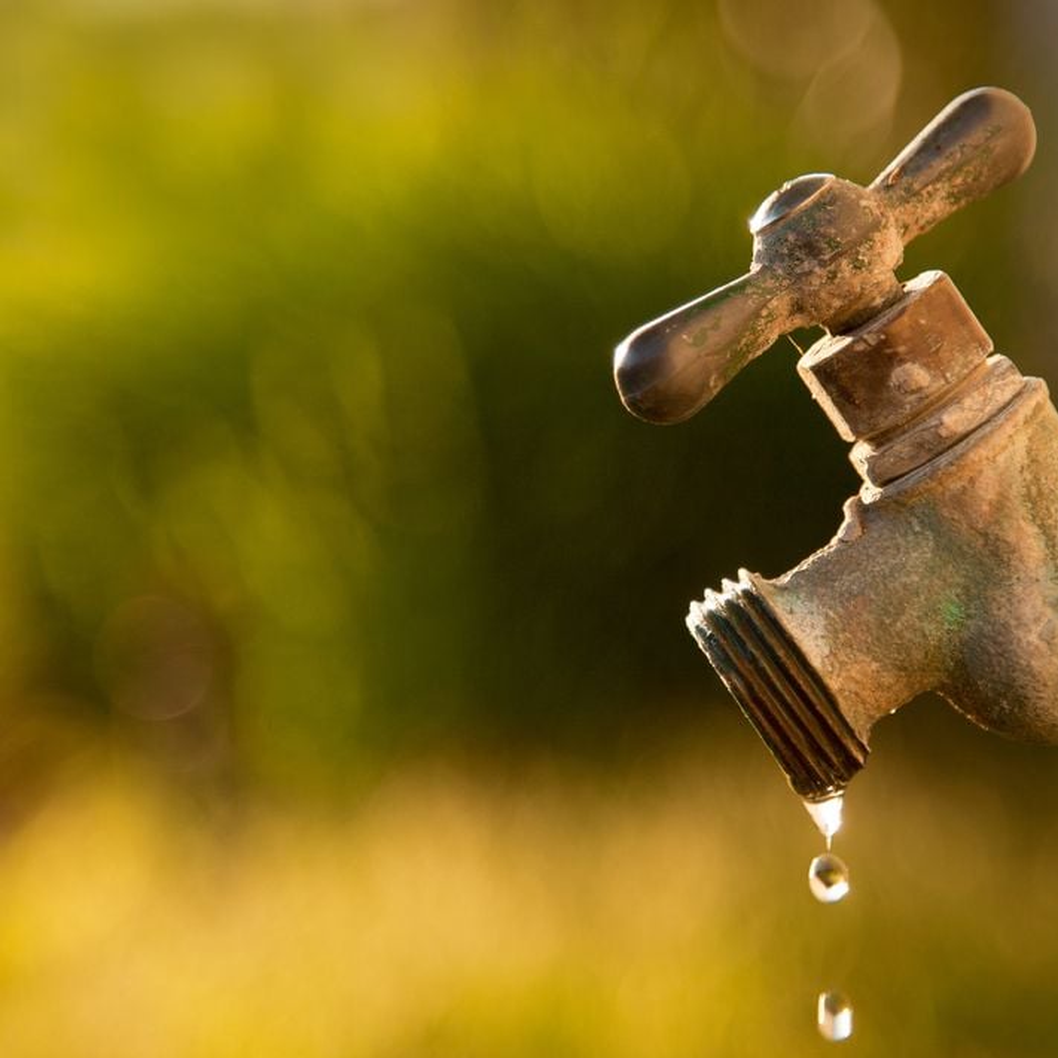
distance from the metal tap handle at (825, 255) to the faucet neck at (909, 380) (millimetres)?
Approximately 19 millimetres
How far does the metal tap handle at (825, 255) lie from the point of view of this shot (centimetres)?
Approximately 21.0 centimetres
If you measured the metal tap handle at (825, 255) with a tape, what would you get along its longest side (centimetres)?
Approximately 5.5 centimetres
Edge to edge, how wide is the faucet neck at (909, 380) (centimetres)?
Approximately 2.0 centimetres
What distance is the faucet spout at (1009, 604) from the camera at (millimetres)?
Approximately 223 millimetres
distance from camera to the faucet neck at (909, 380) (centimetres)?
Approximately 21.9 centimetres
